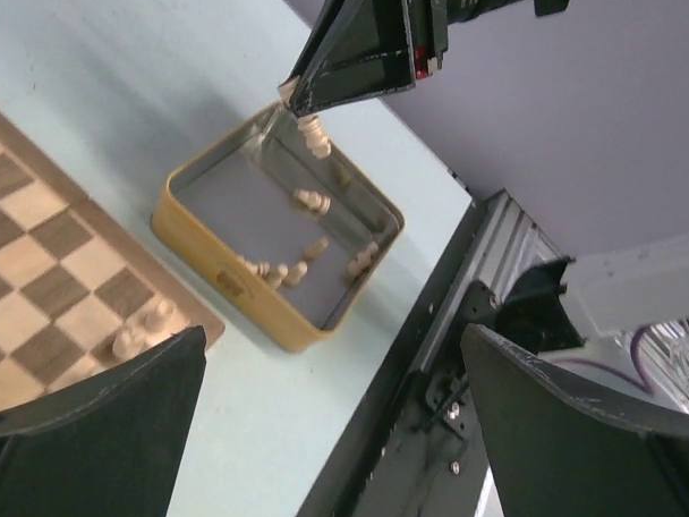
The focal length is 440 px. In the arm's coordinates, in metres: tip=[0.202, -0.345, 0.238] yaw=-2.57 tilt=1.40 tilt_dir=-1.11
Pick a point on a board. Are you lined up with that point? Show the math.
Board: at (60, 277)
Going straight down, the gripper lands at: (175, 423)
Offset right in the image ≈ -0.096 m
Offset up in the image ≈ 0.083 m
Image right, in the arm's axes = (cos(yaw), sin(yaw)) = (cos(-2.57), sin(-2.57)) = (-0.841, -0.541)
Image up, in the arm's axes = (-sin(yaw), cos(yaw)) = (0.541, -0.841)
Move = offset right × image right + offset up × image up = -0.096 × (-0.841, -0.541) + 0.083 × (0.541, -0.841) = (0.126, -0.018) m
New position = tip + move = (0.202, -0.345) + (0.126, -0.018) = (0.328, -0.363) m
Distance to move = √(0.126² + (-0.018)²) = 0.127 m
Lined up (within 0.02 m)? 0.127 ≥ 0.02, so no
